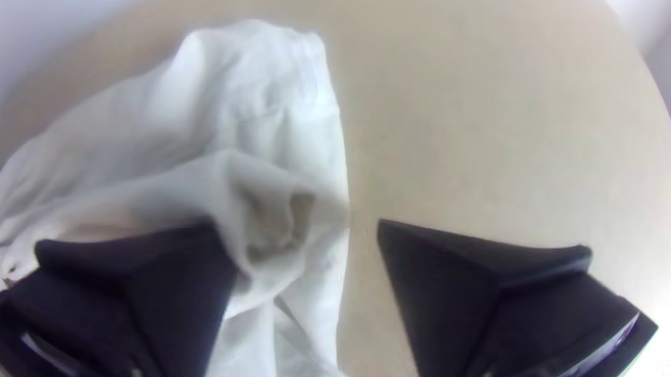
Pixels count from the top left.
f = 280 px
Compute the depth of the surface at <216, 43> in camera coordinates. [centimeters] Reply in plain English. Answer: The z-distance from the camera to the surface at <216, 43> is 11.6 cm.
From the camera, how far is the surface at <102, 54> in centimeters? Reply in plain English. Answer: The surface at <102, 54> sits 17.9 cm from the camera.
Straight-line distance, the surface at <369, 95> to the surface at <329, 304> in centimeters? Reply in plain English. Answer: The Euclidean distance from the surface at <369, 95> to the surface at <329, 304> measures 10.6 cm.
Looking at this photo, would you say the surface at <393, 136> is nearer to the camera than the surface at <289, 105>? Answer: Nope.
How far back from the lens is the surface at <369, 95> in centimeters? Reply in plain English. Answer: The picture puts the surface at <369, 95> at a depth of 14.4 cm.
